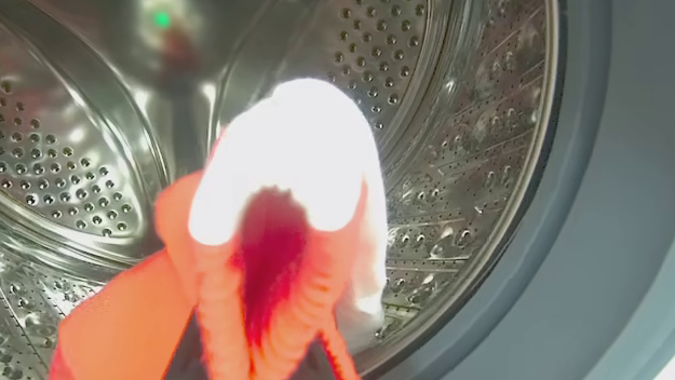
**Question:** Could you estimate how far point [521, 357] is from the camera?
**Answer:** 20 cm

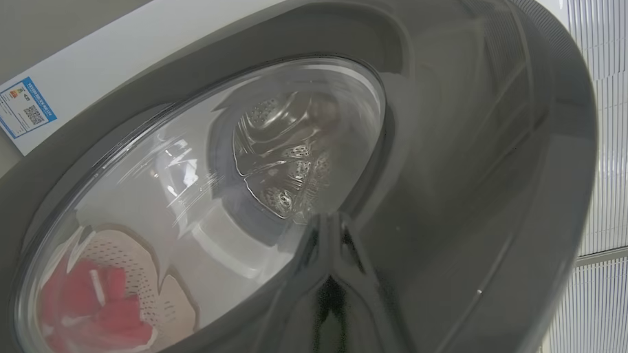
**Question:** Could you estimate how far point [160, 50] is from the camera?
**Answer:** 43 cm

